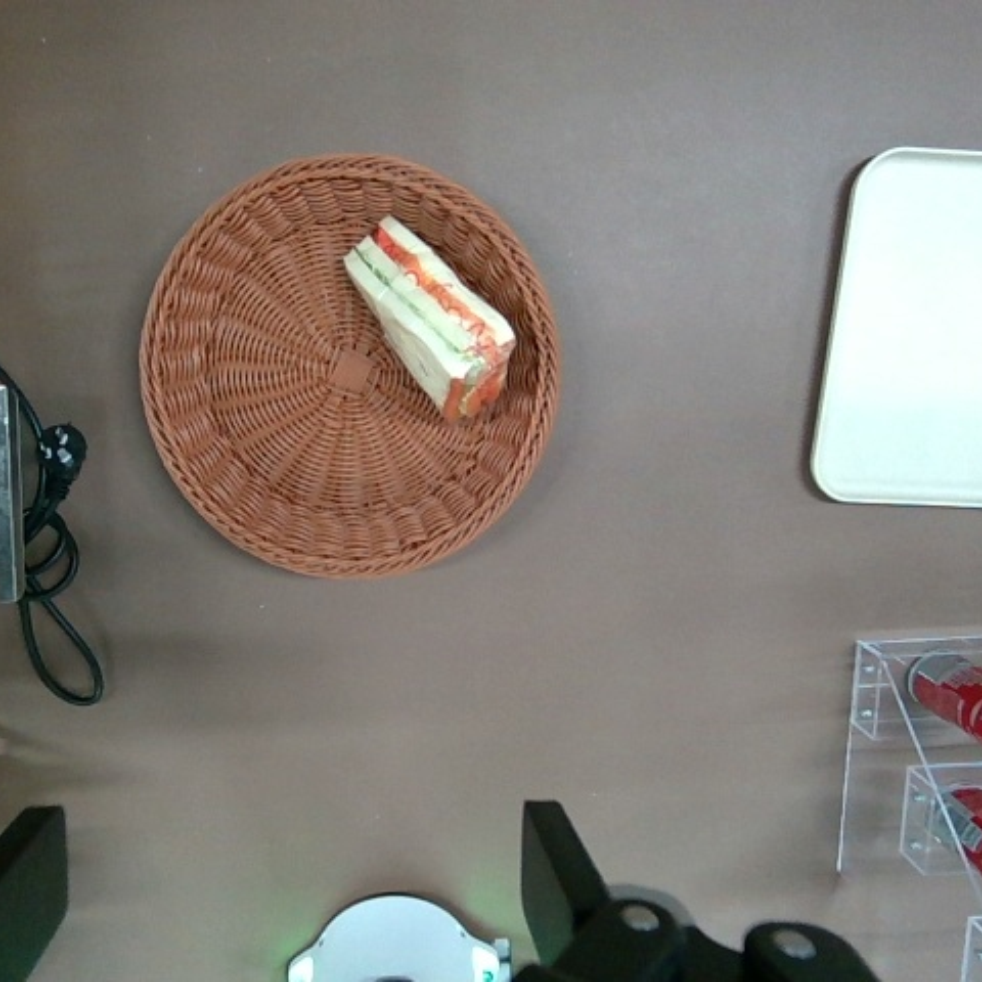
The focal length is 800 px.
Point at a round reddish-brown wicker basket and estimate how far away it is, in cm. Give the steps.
Pixel: (293, 430)
Endpoints: (348, 156), (348, 575)
Size in the image = 575 - 156 = 419 px
Actual size ~ 28.8 cm
Distance = focal length * actual size / size in the image = 800 * 28.8 / 419 = 55.0 cm
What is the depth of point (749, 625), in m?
0.65
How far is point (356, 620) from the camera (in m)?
0.64
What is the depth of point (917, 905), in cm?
70.5
